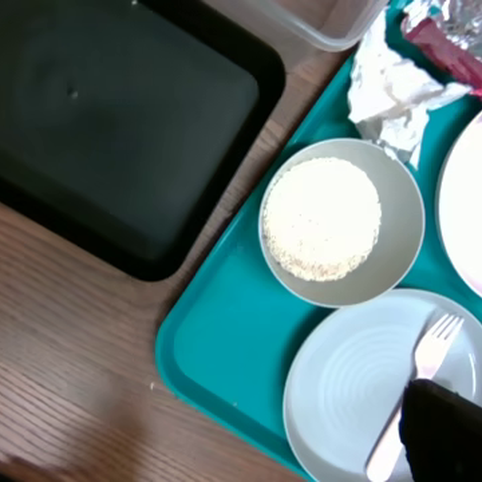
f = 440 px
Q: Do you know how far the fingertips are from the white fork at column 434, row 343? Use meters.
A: Roughly 0.338 meters.
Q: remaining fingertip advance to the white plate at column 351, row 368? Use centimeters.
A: 21.1 centimeters ahead.
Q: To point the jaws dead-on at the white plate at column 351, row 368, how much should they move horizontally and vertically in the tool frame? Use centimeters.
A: Move the gripper 13.0 centimeters right and 18.4 centimeters down.
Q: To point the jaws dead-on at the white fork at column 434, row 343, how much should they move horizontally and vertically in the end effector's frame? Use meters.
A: The sideways and vertical offset from the gripper's axis to the white fork at column 434, row 343 is 0.200 meters right and 0.164 meters down.
